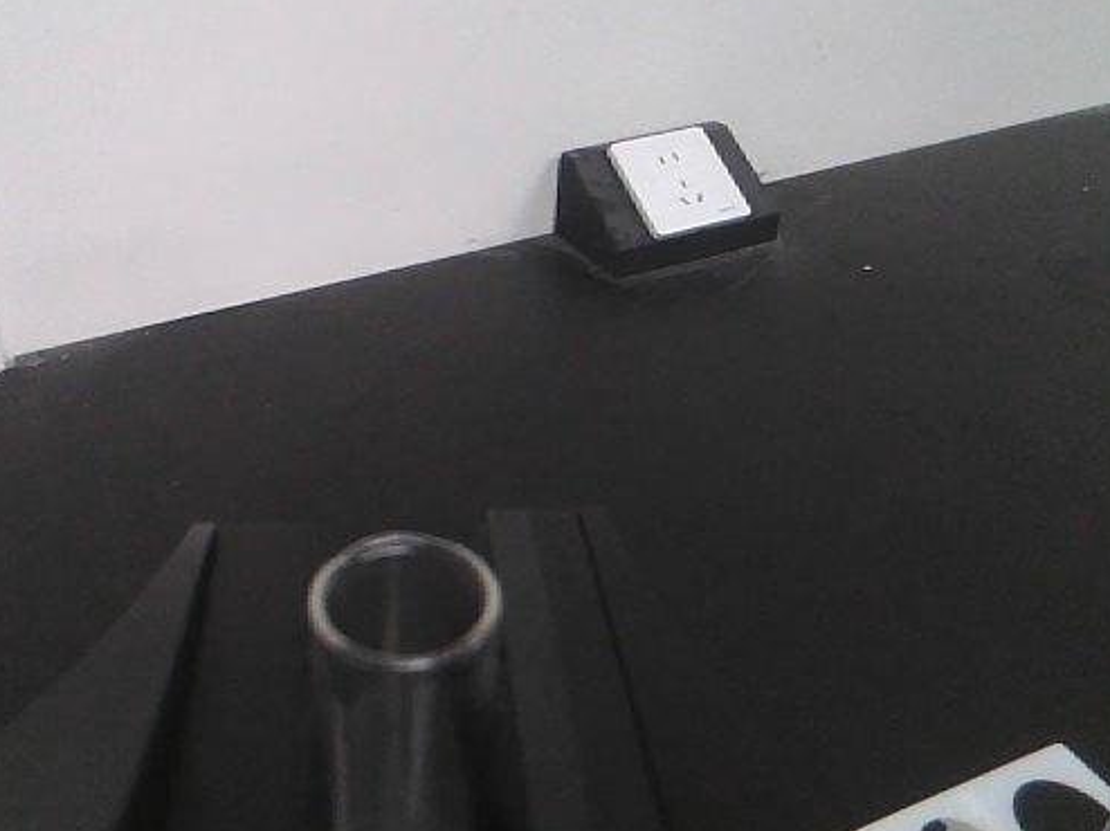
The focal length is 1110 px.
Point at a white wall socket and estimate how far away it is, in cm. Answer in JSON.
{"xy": [675, 174], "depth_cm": 83.9}
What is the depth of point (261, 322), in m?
0.762
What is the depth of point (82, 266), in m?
0.721
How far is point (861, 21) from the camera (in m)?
0.907
